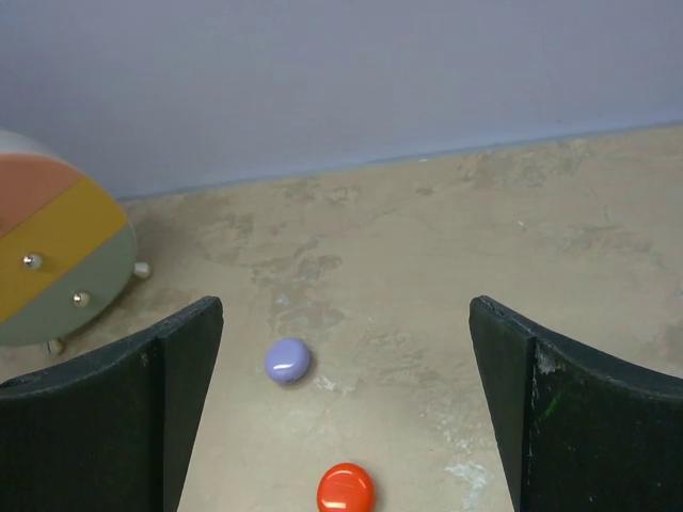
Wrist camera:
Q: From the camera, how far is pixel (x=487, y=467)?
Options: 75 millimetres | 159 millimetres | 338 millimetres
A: 338 millimetres
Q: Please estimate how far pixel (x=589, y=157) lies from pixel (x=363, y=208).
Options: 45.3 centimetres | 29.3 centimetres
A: 29.3 centimetres
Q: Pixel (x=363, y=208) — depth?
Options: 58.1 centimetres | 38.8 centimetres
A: 58.1 centimetres
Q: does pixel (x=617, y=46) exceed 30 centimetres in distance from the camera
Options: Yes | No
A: Yes
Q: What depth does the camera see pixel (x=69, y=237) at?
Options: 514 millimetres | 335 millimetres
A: 514 millimetres
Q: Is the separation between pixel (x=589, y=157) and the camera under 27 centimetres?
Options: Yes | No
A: No
